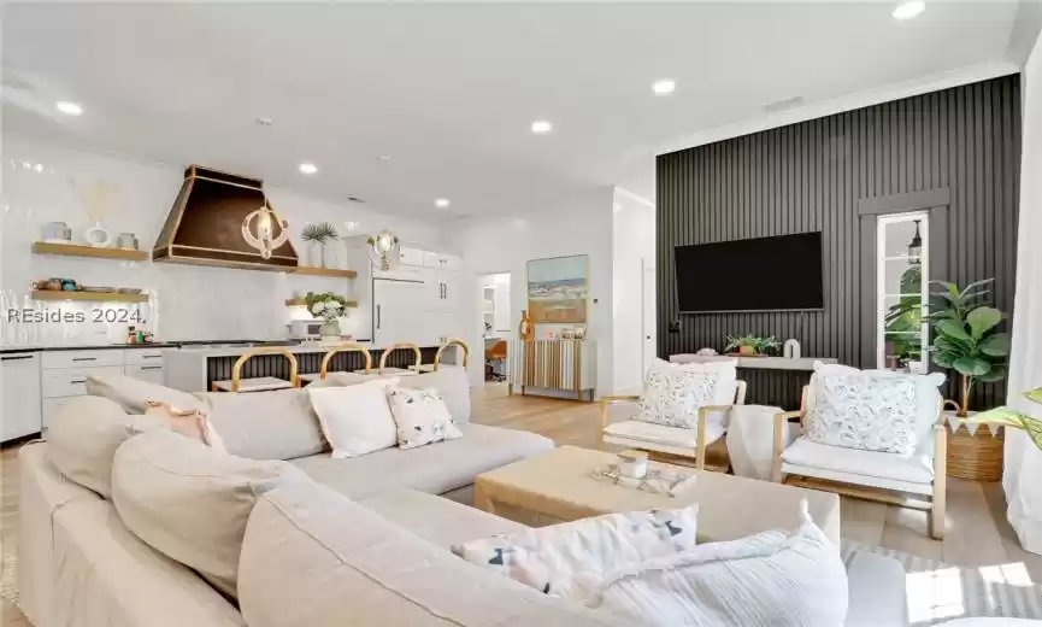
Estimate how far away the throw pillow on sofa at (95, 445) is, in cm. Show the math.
Endpoints: (117, 403), (64, 476)
Real size ≈ 25.7 cm
Apparent size = √((117 − 64)² + (476 − 403)²) = 90 px
Focal length ≈ 520 px
Depth = focal length × real size / apparent size = 520 × 25.7 / 90 = 148.5 cm
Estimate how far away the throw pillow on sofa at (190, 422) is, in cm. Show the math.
Endpoints: (145, 412), (225, 448)
Real size ≈ 32.3 cm
Apparent size = √((225 − 145)² + (448 − 412)²) = 88 px
Depth = focal length × real size / apparent size = 520 × 32.3 / 88 = 190.9 cm
